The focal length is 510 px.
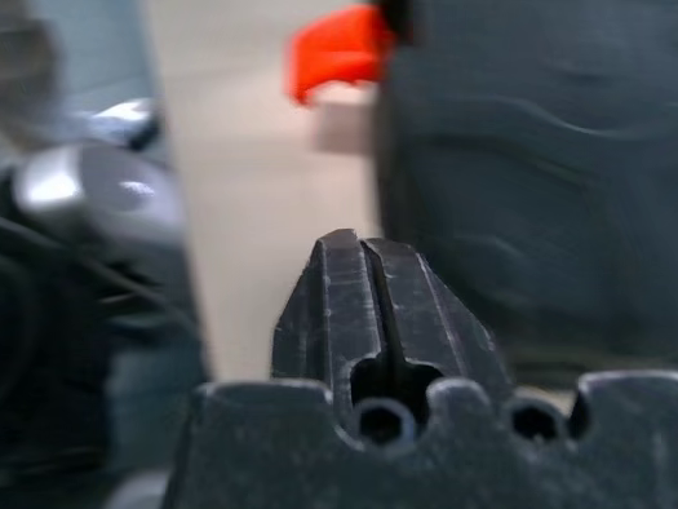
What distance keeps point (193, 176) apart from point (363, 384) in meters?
0.15

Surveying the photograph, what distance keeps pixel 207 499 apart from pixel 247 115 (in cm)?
17.5

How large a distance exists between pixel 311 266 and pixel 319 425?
0.03m

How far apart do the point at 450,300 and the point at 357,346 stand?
0.057ft

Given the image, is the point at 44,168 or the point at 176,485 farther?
the point at 44,168

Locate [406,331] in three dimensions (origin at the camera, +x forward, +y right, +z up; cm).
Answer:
(6.6, 0.9, -1.0)

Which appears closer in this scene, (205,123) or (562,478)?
(562,478)

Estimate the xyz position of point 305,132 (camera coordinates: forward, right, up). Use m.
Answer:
(0.201, -0.013, 0.049)

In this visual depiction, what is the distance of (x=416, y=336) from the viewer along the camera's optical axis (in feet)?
0.22

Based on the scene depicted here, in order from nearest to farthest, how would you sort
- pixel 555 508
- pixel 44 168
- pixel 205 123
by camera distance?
pixel 555 508 → pixel 205 123 → pixel 44 168

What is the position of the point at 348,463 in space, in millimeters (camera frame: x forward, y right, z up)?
(54, 1, -22)

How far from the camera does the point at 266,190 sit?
19.1 cm

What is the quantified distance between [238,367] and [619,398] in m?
0.12

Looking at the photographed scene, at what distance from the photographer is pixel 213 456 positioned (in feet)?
0.18

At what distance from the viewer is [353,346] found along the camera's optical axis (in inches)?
2.52

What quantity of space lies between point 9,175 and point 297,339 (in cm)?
37.5

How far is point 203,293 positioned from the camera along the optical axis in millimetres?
173

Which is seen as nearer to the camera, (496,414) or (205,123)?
(496,414)

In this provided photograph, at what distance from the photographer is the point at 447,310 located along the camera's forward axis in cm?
7.1

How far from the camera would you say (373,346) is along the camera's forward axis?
0.210 feet

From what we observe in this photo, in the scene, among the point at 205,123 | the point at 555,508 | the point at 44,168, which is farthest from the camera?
the point at 44,168

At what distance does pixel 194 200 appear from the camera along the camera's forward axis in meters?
0.19

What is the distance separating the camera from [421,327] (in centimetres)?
6.7
